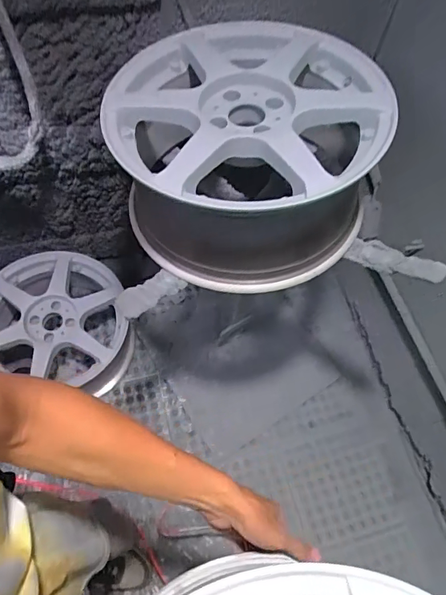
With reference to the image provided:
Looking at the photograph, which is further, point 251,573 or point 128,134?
point 128,134

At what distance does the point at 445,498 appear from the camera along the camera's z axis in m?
1.287

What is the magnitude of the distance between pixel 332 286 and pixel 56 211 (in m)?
0.984

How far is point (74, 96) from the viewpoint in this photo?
3.106 ft

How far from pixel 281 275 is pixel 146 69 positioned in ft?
1.390

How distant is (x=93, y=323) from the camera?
1466mm

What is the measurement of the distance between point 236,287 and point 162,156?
1.236ft

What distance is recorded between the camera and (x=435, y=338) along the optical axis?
1114 millimetres

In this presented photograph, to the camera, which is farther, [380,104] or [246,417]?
[246,417]

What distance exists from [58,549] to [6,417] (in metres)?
0.273

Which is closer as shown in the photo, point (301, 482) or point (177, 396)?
point (301, 482)

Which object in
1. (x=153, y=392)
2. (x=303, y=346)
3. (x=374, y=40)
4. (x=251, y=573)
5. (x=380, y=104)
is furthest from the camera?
(x=303, y=346)

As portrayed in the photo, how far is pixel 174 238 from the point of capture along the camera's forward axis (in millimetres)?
737

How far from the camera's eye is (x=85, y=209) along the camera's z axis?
4.261 feet

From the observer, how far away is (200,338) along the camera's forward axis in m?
1.596

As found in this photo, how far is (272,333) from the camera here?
62.31 inches

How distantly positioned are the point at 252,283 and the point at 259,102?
11.67 inches

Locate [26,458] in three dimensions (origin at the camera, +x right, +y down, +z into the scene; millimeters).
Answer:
(-173, 142, 379)

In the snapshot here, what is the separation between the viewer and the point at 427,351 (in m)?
1.147

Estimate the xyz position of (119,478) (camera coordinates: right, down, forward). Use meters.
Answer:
(-0.100, 0.175, 0.416)

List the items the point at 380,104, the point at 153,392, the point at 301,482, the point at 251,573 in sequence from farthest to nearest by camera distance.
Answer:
the point at 153,392
the point at 301,482
the point at 380,104
the point at 251,573

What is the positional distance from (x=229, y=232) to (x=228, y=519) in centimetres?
41.8

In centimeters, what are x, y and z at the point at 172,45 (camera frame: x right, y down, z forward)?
(-9.0, -44.8, 76.7)
